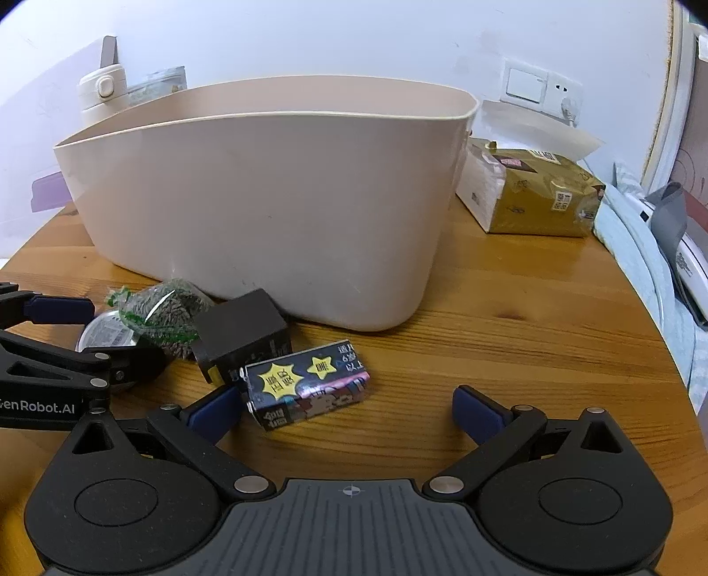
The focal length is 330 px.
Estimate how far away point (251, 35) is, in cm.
41.4
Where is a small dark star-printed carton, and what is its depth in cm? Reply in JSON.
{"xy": [303, 384], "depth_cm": 13.3}
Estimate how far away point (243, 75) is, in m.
0.471
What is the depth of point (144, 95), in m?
0.320
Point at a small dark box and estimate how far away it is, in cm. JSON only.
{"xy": [244, 331], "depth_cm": 14.2}
